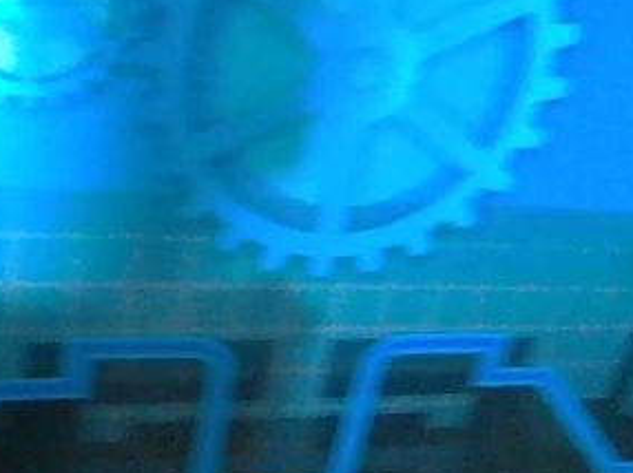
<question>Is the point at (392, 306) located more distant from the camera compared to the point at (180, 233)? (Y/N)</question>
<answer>Y</answer>
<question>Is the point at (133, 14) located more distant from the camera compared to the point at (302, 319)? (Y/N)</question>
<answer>N</answer>
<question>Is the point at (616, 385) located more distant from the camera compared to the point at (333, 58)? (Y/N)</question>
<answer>Y</answer>
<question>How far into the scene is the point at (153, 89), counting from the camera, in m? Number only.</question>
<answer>0.497</answer>
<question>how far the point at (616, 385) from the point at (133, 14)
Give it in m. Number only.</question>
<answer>0.512</answer>
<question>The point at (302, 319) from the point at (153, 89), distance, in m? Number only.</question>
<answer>0.203</answer>
